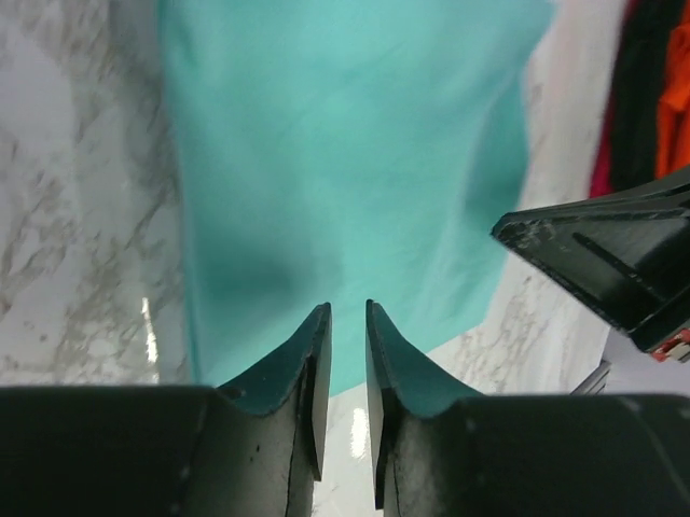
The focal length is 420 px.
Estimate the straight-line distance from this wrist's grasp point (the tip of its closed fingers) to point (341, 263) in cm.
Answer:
6.6

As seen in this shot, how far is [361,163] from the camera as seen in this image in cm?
20.4

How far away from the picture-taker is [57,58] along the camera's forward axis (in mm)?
116

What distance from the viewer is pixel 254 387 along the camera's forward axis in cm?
7.7

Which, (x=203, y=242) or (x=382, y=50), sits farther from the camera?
(x=382, y=50)

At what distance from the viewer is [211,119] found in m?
0.149

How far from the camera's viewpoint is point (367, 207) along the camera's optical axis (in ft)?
0.704

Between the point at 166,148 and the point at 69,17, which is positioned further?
the point at 166,148

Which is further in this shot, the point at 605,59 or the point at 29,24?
the point at 605,59

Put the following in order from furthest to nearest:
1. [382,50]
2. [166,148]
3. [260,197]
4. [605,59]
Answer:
[605,59]
[382,50]
[260,197]
[166,148]

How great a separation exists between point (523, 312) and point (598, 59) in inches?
9.08

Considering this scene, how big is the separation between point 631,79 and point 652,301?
10.85 inches

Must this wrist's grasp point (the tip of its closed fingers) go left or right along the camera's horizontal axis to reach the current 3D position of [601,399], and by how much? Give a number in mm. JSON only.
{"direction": "right", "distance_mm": 22}

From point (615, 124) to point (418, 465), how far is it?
44.3cm

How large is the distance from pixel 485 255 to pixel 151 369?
23.4 centimetres

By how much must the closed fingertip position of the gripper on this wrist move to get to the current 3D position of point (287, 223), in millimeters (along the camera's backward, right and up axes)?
(-34, -26, 35)

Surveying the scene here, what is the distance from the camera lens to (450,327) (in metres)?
0.307

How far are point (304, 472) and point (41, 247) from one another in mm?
110

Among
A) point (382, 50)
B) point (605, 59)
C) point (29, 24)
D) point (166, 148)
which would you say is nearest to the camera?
point (29, 24)

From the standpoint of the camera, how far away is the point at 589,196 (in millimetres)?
430

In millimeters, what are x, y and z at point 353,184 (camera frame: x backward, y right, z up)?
(-204, 1, 37)

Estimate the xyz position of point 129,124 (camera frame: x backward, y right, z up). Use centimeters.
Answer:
(-13.2, -7.0, 4.3)

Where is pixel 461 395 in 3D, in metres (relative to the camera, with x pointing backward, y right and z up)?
(-0.071, 0.019, -0.023)

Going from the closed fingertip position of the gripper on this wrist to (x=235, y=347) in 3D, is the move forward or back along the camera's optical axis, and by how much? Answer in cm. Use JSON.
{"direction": "forward", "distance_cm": 3.3}

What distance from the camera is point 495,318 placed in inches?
14.09

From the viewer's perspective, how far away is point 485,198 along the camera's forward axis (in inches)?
11.38

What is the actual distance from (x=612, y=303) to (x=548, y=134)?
0.173 metres
